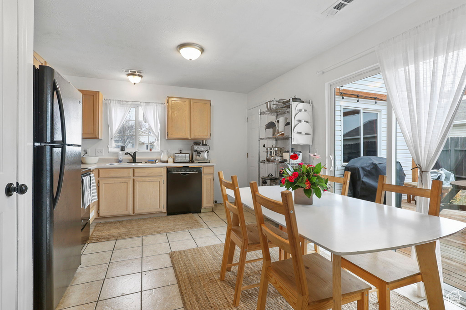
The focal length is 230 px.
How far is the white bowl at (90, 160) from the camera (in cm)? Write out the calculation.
Edge pixels: (81, 159), (98, 160)
Physical size: about 27.1 cm
Size in the image = sqrt((98 - 81)^2 + (160 - 159)^2) = 17 px
Depth = focal length * physical size / size in the image = 230 * 27.1 / 17 = 366.6 cm
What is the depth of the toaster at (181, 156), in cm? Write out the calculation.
Edge pixels: (173, 157), (190, 157)
Physical size: about 34.4 cm
Size in the image = 190 - 173 = 17 px
Depth = focal length * physical size / size in the image = 230 * 34.4 / 17 = 465.4 cm
